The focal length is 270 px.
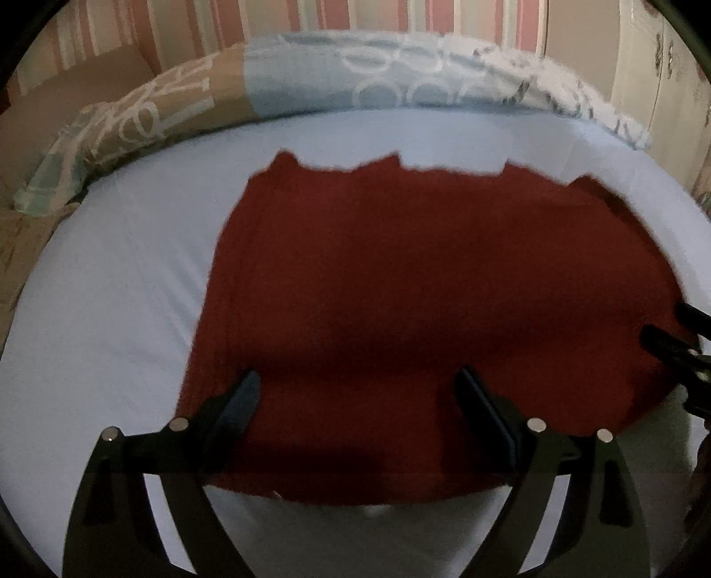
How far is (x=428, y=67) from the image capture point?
14.62 inches

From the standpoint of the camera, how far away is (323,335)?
0.13m

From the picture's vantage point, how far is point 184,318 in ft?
0.59

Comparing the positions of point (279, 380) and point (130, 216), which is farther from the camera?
point (130, 216)

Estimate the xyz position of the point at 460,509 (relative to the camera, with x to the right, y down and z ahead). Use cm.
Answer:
(5.1, 10.6, 9.5)

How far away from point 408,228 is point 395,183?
0.06 metres

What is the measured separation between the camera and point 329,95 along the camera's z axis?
0.40 meters

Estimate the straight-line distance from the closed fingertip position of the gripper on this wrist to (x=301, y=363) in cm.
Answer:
2.6

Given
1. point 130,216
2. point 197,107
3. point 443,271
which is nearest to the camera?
point 443,271

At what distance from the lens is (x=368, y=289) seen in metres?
0.14

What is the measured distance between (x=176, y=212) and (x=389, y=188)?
0.26 m

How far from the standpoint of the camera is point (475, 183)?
20.9 centimetres

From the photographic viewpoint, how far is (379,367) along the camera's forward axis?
12.4 centimetres

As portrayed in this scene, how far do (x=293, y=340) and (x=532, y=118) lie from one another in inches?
24.16

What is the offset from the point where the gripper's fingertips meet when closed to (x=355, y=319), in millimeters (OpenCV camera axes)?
(0, -21, 2)

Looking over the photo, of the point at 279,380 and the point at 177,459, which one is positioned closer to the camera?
the point at 177,459

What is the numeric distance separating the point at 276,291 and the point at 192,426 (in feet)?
0.28

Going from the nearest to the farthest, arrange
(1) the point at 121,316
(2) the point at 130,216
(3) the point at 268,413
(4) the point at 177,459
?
(4) the point at 177,459, (3) the point at 268,413, (1) the point at 121,316, (2) the point at 130,216

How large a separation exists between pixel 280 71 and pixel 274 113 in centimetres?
8.9

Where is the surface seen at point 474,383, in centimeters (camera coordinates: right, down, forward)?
(4.6, 3.5, 9.4)

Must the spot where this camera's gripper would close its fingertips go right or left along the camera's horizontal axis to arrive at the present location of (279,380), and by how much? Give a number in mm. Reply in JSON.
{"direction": "left", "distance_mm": 36}

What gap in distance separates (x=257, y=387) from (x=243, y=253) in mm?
87

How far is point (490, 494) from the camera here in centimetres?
9.7

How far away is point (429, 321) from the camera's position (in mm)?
131

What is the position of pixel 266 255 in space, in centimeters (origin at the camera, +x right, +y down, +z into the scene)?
(-5.3, -2.2, 15.8)

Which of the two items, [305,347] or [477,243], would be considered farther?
[477,243]

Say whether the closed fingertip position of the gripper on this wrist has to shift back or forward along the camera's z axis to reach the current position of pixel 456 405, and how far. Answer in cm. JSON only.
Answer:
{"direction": "back", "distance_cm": 2.1}
